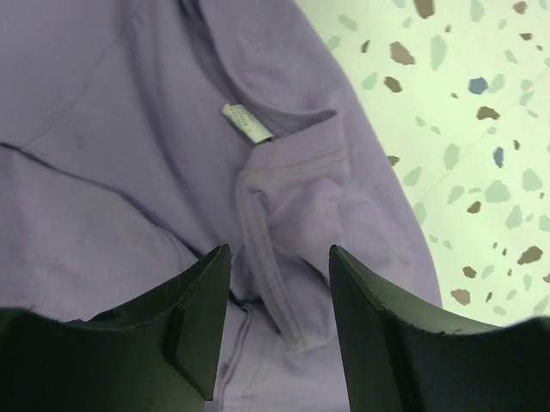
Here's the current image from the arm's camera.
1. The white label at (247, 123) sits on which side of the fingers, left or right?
left
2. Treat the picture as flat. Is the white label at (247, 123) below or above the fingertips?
Above
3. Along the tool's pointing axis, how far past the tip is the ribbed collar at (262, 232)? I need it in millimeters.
31
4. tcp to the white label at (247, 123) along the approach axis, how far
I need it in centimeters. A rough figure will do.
8
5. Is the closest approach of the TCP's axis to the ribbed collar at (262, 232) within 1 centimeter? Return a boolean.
False
